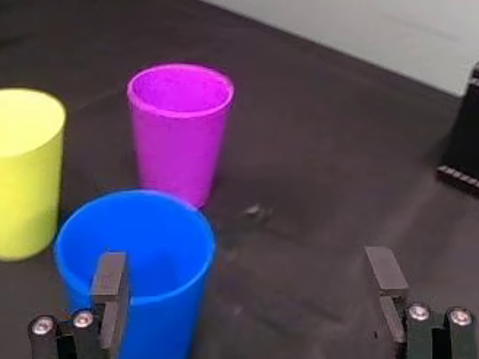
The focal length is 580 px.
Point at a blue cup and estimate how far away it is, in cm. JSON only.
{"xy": [165, 238], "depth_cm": 26.8}
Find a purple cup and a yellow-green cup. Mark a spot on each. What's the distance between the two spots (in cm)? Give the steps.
Purple cup: at (178, 101), depth ≈ 38.7 cm
Yellow-green cup: at (0, 136), depth ≈ 33.5 cm
Gap across the image ≈ 10.3 cm
Depth gap = 38.7 - 33.5 = 5.2 cm
Distance = √(gap across the image² + depth gap²) = √(10.3² + 5.2²) = 11.5 cm
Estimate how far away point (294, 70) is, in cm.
56.5
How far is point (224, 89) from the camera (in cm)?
36.1
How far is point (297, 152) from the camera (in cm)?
44.3
